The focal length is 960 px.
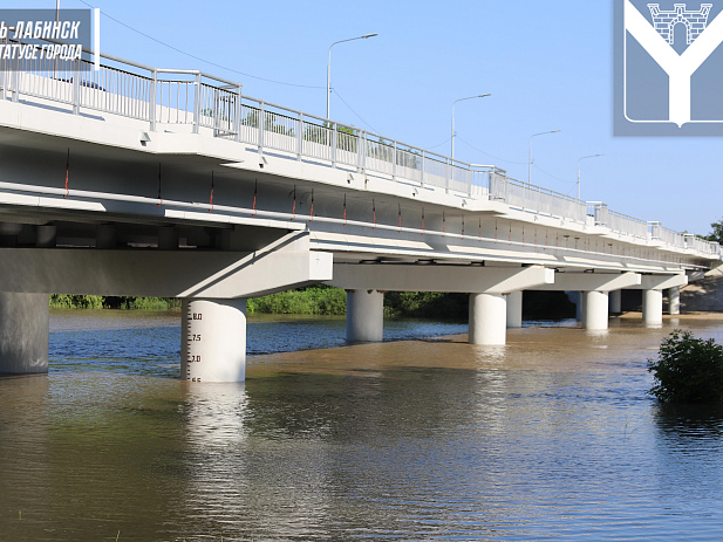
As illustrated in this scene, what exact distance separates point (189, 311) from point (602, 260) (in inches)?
1442

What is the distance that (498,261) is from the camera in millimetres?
40397

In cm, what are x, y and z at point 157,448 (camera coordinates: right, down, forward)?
(-335, 293, 1580)

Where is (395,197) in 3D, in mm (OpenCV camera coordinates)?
(971, -2113, 27617)

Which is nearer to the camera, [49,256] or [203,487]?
[203,487]

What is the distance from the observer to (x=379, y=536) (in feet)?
34.6

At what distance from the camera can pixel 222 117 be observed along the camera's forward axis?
20.9 m

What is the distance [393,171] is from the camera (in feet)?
91.0

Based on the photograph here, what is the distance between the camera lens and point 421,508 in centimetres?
1194

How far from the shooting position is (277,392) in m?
24.1

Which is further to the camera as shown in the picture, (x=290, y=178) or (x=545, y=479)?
(x=290, y=178)

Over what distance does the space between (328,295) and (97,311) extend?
64.1ft

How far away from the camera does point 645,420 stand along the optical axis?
66.3 feet

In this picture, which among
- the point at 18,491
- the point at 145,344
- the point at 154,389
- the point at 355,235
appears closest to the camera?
the point at 18,491

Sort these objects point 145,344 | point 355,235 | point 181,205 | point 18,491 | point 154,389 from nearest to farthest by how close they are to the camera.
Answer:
point 18,491
point 181,205
point 154,389
point 355,235
point 145,344

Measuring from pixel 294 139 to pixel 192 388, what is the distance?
6659mm

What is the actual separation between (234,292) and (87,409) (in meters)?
5.45

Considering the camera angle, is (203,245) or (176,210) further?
(203,245)

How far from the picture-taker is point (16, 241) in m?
25.9

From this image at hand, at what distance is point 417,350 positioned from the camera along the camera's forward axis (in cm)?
4080

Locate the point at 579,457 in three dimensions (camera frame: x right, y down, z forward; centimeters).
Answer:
(356, 304, 1581)

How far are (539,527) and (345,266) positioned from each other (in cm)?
3182

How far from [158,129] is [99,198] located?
1.77m
